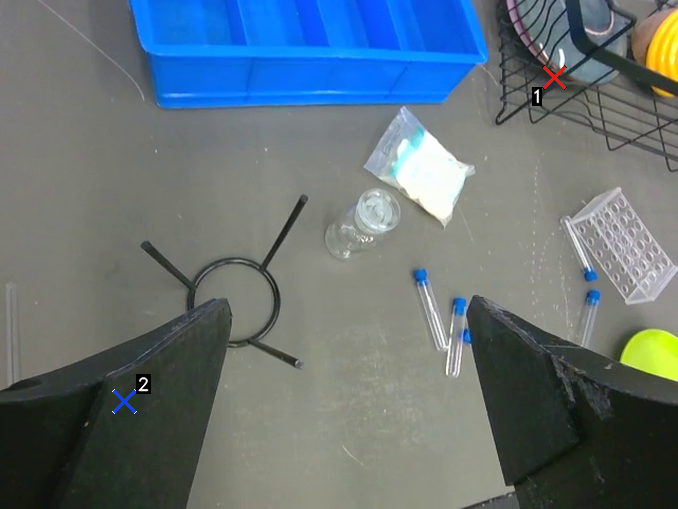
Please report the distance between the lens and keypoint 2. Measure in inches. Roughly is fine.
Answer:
Roughly 3 inches
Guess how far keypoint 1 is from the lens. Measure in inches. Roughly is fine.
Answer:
Roughly 23 inches
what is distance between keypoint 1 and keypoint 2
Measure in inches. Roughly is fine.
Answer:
Roughly 27 inches
